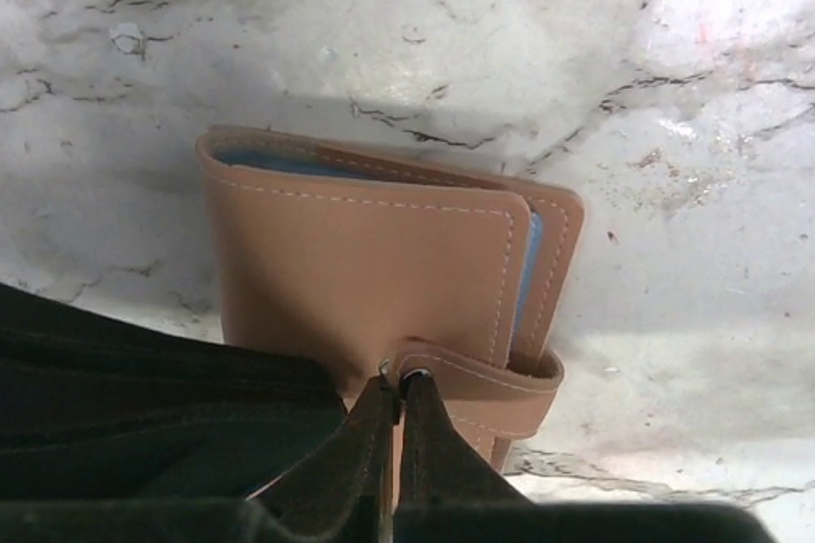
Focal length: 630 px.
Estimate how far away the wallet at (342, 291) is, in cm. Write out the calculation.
True size ≈ 7.9 cm
Edges: (217, 267), (548, 331)
Apparent size = √((548 − 217)² + (331 − 267)²) = 337 px
Depth = focal length × true size / apparent size = 630 × 7.9 / 337 = 14.8 cm
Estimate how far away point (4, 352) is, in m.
0.10
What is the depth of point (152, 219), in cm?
15.8
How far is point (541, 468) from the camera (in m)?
0.19
